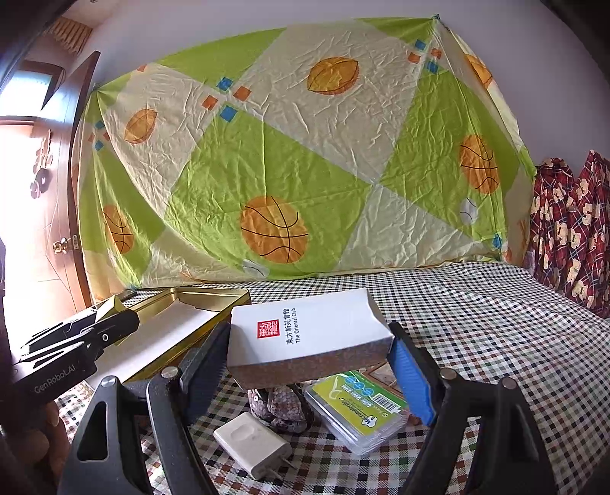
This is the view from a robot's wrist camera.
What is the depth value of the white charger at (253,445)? Close to 4.7 inches.
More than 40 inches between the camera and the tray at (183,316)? no
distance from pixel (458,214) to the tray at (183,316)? About 25.2 inches apart.
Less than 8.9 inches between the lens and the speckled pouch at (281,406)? yes
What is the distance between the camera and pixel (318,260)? I'd estimate 20.9 inches.
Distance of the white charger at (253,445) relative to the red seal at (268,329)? They're about 3.7 inches apart.
